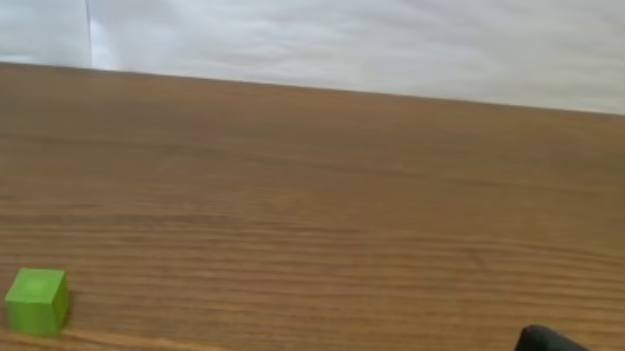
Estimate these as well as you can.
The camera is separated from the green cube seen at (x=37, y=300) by 30.5 cm.
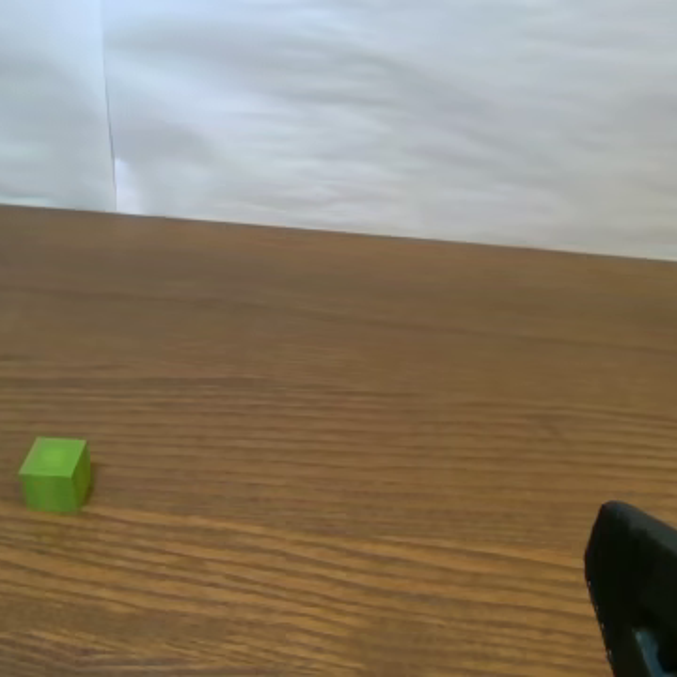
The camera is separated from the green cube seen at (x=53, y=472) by 30.5 cm.
